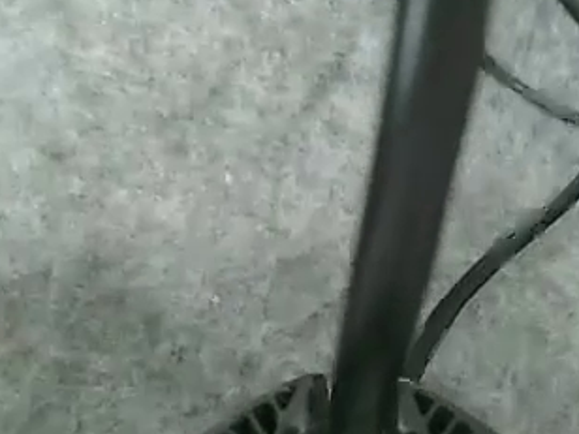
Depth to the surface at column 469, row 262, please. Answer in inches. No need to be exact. 8in
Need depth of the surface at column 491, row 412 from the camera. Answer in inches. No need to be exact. 7in
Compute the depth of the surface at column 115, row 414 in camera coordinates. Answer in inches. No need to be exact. 8in
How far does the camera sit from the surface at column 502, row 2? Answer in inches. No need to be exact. 9in
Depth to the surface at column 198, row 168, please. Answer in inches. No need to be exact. 9in
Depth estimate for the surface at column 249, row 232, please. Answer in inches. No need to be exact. 8in
